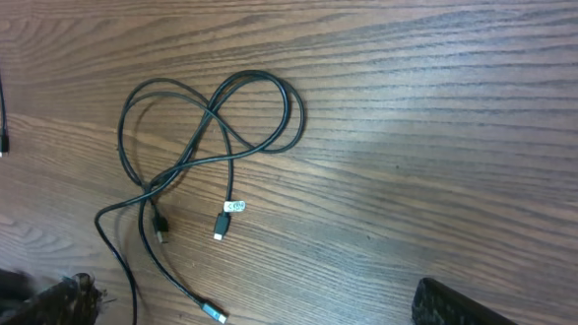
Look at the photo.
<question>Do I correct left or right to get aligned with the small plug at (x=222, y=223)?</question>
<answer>left</answer>
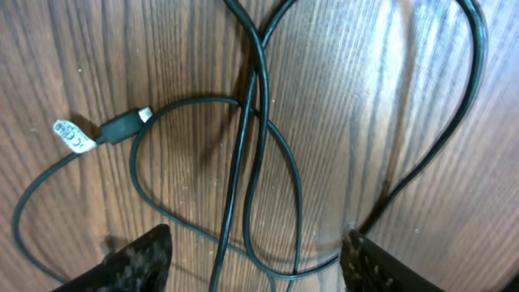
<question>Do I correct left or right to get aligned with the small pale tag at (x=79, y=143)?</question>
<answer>left</answer>
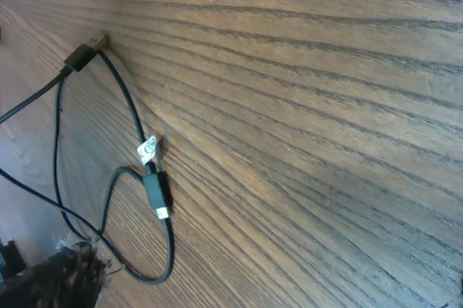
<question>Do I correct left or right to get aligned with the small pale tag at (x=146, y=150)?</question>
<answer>left</answer>
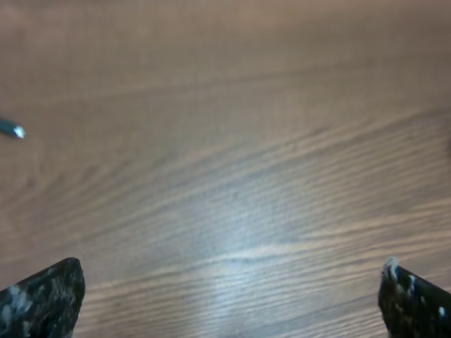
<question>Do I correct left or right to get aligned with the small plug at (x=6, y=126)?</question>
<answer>left</answer>
